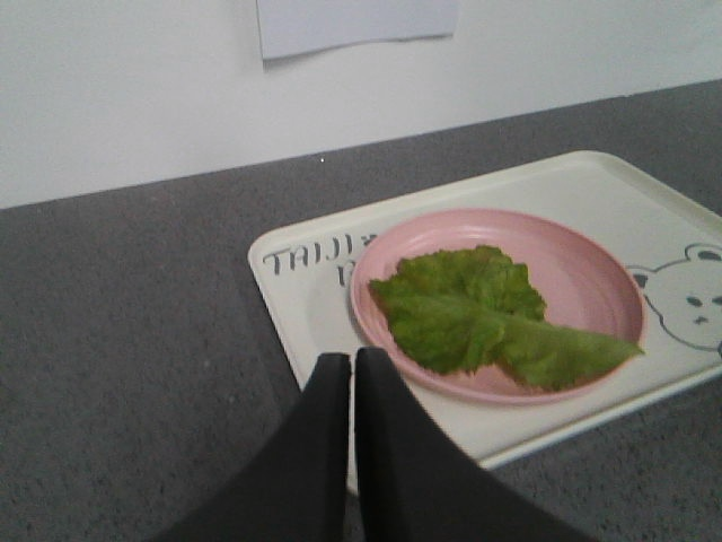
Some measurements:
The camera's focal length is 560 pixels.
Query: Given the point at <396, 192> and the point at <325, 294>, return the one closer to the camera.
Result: The point at <325, 294>.
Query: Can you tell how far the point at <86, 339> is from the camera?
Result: Approx. 16.1 inches.
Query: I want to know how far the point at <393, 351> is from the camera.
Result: Approx. 14.3 inches.
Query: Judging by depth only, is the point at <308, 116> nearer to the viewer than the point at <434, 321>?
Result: No.
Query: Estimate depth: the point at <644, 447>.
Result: Approx. 12.4 inches.
